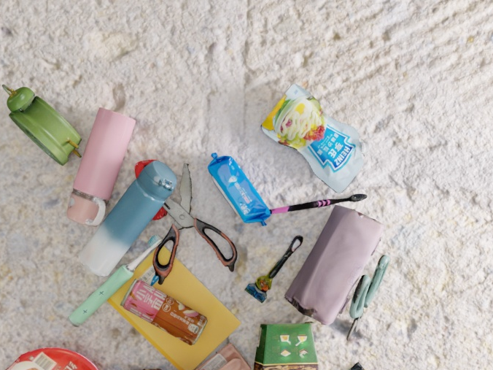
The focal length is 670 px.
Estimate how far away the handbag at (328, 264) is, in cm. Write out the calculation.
Opposite edges: (363, 214), (306, 315)
Actual size across the view ≈ 20.2 cm
Apparent size = √((363 − 306)² + (315 − 214)²) = 116 px
Depth = focal length × actual size / apparent size = 670 × 20.2 / 116 = 116.7 cm
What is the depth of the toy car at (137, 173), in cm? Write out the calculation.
Opposite edges: (142, 160), (157, 220)
Actual size across the view ≈ 10.9 cm
Apparent size = √((157 − 142)² + (220 − 160)²) = 62 px
Depth = focal length × actual size / apparent size = 670 × 10.9 / 62 = 117.8 cm
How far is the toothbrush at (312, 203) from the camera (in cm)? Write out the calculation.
Opposite edges: (270, 211), (367, 195)
Actual size across the view ≈ 17.8 cm
Apparent size = √((367 − 270)² + (211 − 195)²) = 98 px
Depth = focal length × actual size / apparent size = 670 × 17.8 / 98 = 121.7 cm
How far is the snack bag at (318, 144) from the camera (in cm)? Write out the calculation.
Opposite edges: (275, 105), (359, 171)
Actual size across the view ≈ 19.0 cm
Apparent size = √((359 − 275)² + (171 − 105)²) = 107 px
Depth = focal length × actual size / apparent size = 670 × 19.0 / 107 = 119.0 cm
